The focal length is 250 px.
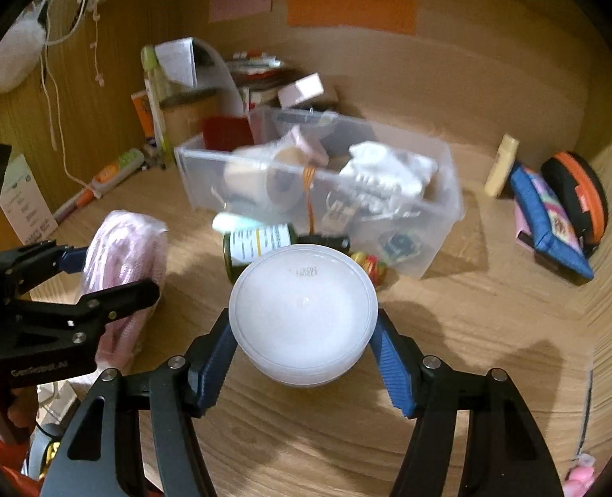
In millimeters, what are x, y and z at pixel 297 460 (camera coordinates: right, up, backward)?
(-4, -118, -100)

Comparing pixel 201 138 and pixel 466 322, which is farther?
pixel 201 138

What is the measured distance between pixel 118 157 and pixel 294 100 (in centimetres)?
33.0

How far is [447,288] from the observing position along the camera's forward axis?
0.185m

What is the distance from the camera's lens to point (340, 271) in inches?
4.27

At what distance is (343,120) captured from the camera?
27.2cm

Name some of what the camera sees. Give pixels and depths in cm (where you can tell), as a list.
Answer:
- orange-black case (577,195)
- round white plastic jar (302,306): 9.8 cm
- blue pouch (549,223)
- green spray bottle (262,243): 16.7 cm
- cream tube (502,171): 26.2 cm
- clear plastic bin (438,223)

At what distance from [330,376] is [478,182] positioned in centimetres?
40.2

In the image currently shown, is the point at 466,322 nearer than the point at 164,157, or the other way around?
the point at 466,322

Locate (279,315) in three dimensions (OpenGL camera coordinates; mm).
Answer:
(-10, -27, -95)

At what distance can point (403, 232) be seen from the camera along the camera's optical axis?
0.552 ft

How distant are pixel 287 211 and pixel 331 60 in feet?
0.976

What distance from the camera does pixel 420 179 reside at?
22.0 cm

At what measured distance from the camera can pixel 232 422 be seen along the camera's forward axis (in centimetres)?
11.5

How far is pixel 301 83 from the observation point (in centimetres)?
29.9

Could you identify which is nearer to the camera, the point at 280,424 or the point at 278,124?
the point at 280,424

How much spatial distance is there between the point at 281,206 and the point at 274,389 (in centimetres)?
14.2

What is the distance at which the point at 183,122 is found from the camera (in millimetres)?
271
